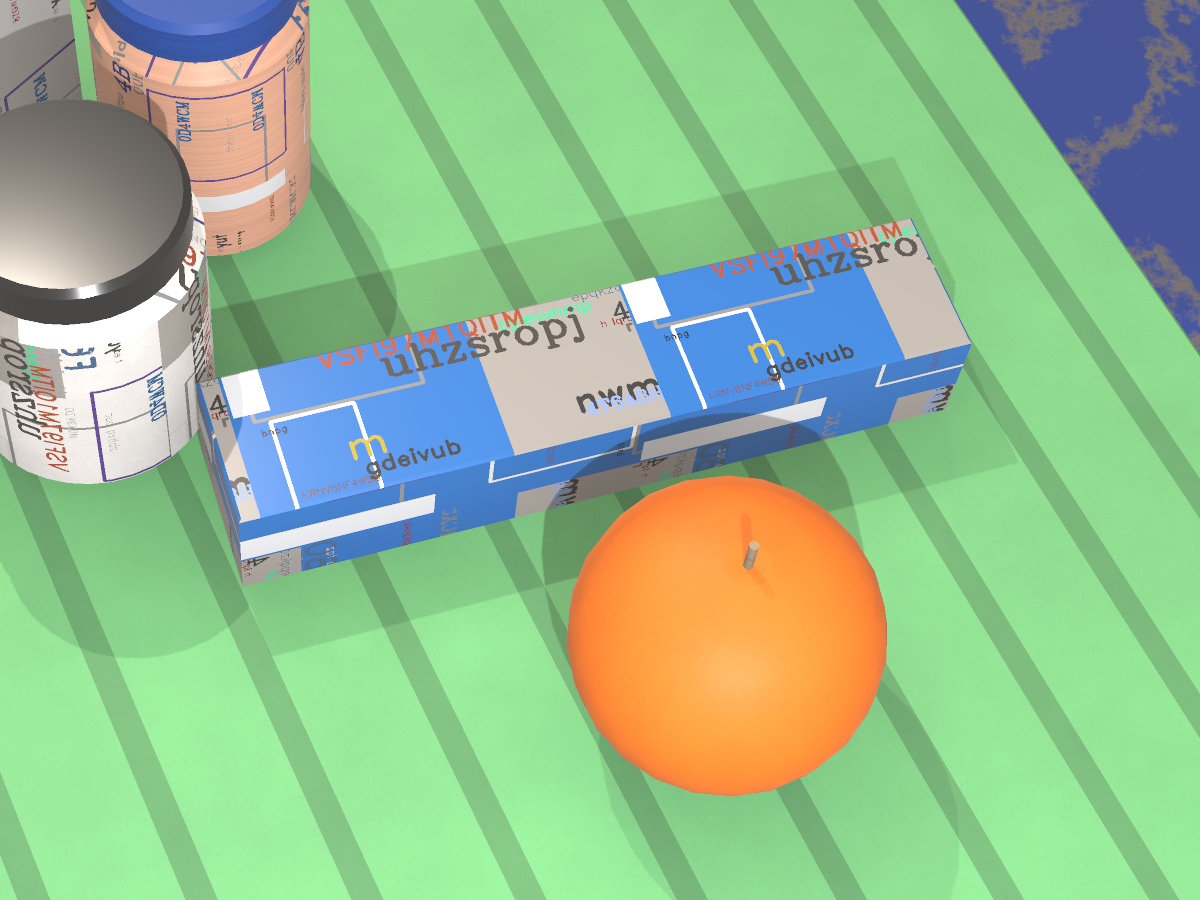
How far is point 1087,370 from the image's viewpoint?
745 millimetres

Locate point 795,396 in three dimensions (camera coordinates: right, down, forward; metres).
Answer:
(0.054, -0.015, 0.694)

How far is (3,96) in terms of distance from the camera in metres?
0.71

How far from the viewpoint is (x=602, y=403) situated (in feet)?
2.23

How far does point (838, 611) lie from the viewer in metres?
0.62

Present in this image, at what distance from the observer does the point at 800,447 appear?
72.2cm

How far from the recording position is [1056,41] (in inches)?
71.21

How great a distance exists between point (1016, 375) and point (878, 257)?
6.2 cm

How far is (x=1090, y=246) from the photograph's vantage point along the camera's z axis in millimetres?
769

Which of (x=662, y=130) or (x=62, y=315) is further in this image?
(x=662, y=130)

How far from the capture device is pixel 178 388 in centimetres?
67.0

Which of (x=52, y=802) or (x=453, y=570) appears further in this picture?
(x=453, y=570)

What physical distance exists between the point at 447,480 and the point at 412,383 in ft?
0.10

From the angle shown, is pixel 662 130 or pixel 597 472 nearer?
pixel 597 472

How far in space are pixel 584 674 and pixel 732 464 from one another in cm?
11.1

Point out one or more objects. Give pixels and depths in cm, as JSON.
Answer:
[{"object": "box", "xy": [576, 398], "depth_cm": 67.9}]

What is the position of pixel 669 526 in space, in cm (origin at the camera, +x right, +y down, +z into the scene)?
(1.7, 1.9, 62.2)

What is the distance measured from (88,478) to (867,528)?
0.22m
